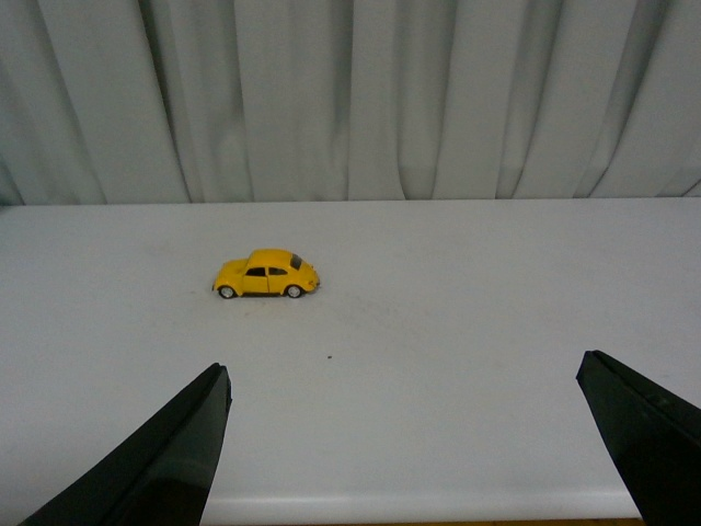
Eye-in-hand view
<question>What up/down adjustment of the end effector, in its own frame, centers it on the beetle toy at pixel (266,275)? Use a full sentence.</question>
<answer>The up/down offset of the beetle toy at pixel (266,275) from the tool axis, in the gripper's own frame, is 0.172 metres down.</answer>
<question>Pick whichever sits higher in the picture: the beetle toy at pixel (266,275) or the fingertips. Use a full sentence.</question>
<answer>The beetle toy at pixel (266,275) is higher in the picture.</answer>
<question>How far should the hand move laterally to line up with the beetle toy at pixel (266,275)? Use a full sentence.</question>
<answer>Seen from the wrist camera, the beetle toy at pixel (266,275) is offset from the fingertips by 0.099 metres to the left.</answer>
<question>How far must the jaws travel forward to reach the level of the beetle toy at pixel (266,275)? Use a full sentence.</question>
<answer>The axial distance from the jaws to the beetle toy at pixel (266,275) is 0.325 metres.</answer>
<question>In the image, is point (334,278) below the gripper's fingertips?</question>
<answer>No.</answer>
